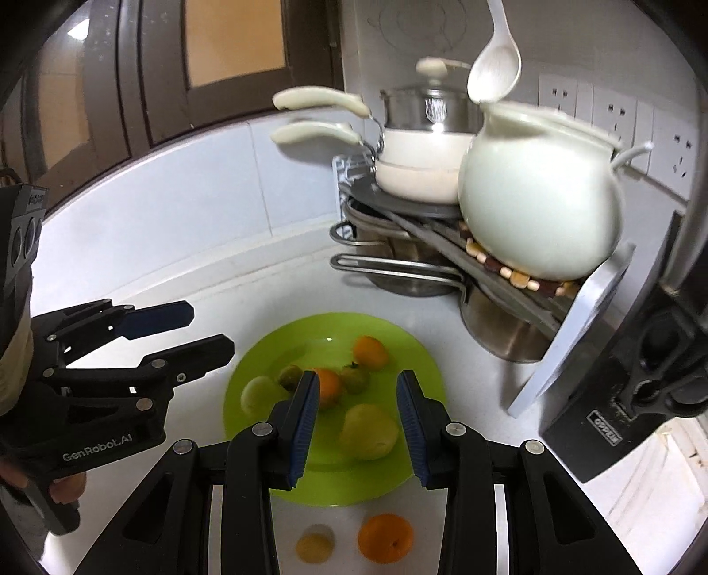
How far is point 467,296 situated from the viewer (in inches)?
11.93

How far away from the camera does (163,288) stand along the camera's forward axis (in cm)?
38.5

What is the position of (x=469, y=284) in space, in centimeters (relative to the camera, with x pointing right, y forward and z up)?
(12.9, 29.7, 2.3)

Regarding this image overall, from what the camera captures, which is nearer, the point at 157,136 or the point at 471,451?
the point at 471,451

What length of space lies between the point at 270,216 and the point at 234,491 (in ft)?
1.440

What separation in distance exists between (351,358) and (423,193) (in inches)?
7.96

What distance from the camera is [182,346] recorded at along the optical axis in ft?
0.371

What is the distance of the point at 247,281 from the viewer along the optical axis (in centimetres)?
43.2

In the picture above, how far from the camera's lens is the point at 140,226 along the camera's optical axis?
1.055 feet

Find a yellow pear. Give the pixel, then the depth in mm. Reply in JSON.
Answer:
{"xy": [368, 431], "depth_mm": 192}

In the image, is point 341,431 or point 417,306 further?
point 417,306

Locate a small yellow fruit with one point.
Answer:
(314,546)

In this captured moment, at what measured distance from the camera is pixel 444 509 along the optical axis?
6.80 inches

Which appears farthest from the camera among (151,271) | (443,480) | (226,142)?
(151,271)

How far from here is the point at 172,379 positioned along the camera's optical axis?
0.100 meters

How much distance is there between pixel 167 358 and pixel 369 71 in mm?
475

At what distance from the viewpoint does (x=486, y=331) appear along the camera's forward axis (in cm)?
28.4

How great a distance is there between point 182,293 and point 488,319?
471mm

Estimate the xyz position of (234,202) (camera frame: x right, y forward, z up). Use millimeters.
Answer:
(-197, 383, 163)

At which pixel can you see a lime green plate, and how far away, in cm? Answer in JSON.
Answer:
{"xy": [411, 345], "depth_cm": 28.9}
